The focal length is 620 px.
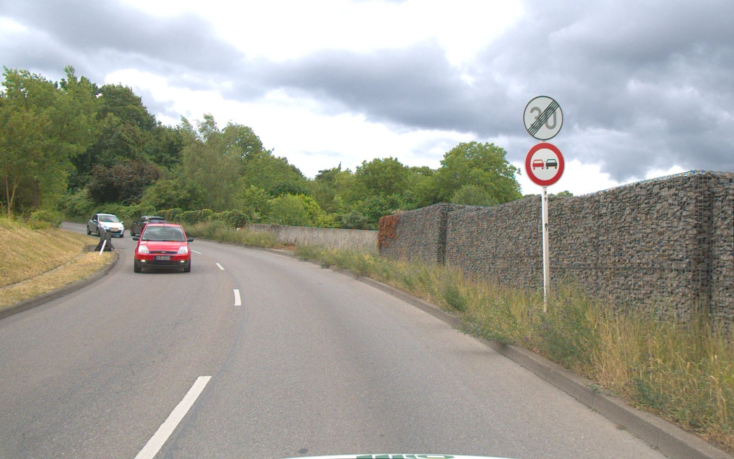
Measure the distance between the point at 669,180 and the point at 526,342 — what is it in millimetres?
2489

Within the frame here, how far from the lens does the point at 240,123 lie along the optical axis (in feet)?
201

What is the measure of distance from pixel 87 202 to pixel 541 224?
6141 centimetres

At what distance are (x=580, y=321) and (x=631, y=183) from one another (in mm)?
2819

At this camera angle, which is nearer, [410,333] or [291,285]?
[410,333]

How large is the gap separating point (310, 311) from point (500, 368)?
5.25 m

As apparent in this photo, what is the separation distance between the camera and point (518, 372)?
6689mm

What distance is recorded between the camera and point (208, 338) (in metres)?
8.84

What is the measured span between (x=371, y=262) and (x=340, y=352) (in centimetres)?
1141

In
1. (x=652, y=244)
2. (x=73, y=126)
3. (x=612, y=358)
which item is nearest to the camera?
(x=612, y=358)

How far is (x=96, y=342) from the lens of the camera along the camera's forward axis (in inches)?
330

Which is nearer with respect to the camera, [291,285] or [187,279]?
[291,285]

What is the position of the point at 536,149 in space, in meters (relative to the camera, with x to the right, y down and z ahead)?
(2.26, -1.00, 8.50)

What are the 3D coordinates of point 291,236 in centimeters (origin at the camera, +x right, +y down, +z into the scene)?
(-461, 58, 3479)

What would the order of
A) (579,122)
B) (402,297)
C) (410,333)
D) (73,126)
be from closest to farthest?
(579,122) → (410,333) → (402,297) → (73,126)

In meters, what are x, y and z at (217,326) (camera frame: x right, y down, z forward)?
(-2.46, 1.51, 9.73)

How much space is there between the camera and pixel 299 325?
32.1 feet

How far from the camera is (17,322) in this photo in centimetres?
992

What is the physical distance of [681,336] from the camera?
205 inches

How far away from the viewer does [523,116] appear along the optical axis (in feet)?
27.6

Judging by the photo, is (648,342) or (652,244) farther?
(652,244)

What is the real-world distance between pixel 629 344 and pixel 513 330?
1799 millimetres

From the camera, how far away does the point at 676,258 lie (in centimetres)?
692
